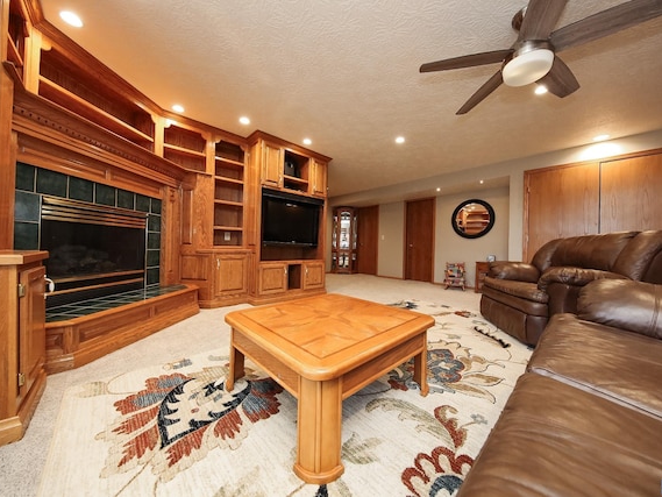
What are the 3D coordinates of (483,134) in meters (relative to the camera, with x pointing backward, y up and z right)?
(-3.15, 1.49, 2.01)

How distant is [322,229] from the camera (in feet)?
13.6

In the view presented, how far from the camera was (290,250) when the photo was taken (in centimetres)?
432

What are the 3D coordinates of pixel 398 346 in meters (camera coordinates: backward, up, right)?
(-1.18, -0.47, 0.33)

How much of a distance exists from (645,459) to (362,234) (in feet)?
22.6

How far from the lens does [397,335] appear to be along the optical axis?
111 cm

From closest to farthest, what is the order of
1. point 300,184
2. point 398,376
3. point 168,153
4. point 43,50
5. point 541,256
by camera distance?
point 398,376 → point 43,50 → point 541,256 → point 168,153 → point 300,184

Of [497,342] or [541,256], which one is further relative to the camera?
[541,256]

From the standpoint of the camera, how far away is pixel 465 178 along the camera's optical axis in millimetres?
4453

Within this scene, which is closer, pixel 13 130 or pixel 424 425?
pixel 424 425

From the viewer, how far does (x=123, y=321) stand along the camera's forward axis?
2.06 metres

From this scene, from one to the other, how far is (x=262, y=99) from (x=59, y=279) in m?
2.36

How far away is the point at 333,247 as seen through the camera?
7456 mm

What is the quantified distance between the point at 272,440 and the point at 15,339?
3.74 feet

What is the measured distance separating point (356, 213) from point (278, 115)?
4.71 meters

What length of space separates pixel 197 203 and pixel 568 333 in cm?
369

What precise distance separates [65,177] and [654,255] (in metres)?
4.49

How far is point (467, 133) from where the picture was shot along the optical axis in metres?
3.14

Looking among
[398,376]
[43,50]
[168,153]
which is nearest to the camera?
[398,376]

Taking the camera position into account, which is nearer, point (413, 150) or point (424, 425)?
point (424, 425)

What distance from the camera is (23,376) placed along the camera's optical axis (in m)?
1.16

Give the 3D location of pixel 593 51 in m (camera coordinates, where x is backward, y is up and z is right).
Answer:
(-1.78, 1.49, 2.00)

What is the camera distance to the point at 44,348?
62.1 inches
